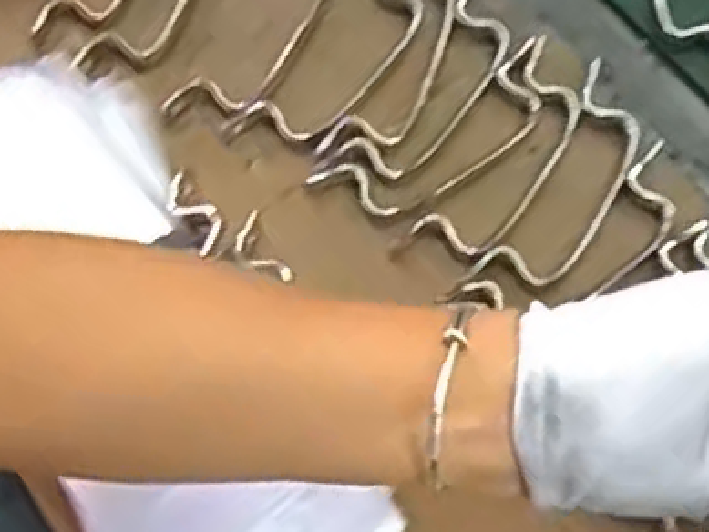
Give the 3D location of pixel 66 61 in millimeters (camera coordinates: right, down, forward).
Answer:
(-137, -98, 512)

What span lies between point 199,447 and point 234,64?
23.8cm

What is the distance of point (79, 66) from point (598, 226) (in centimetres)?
25.6

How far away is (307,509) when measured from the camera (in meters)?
0.44

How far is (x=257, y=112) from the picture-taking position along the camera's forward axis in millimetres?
502

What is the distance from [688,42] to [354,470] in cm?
29.4

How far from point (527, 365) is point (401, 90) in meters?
0.22

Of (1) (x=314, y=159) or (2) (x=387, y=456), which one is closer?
(2) (x=387, y=456)

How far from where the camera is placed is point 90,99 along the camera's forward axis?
49.3 centimetres

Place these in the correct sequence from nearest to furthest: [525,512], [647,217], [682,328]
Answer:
[682,328] → [525,512] → [647,217]

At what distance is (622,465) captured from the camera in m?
0.33

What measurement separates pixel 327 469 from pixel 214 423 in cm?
3.9

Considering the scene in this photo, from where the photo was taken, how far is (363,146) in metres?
0.50

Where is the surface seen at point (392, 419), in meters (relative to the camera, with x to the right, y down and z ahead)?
(0.012, 0.047, 0.335)

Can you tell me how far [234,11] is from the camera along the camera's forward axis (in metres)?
0.54

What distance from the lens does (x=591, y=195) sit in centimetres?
49.0

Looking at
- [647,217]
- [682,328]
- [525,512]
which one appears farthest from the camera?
[647,217]

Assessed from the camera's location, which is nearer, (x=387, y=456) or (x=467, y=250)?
(x=387, y=456)

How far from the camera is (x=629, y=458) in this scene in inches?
12.94

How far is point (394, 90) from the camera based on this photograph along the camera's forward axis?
512 mm

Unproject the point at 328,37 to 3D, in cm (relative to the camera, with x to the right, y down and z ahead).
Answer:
(-1.3, -11.3, 52.6)

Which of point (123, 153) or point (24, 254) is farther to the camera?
point (123, 153)

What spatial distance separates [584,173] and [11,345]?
0.27 m
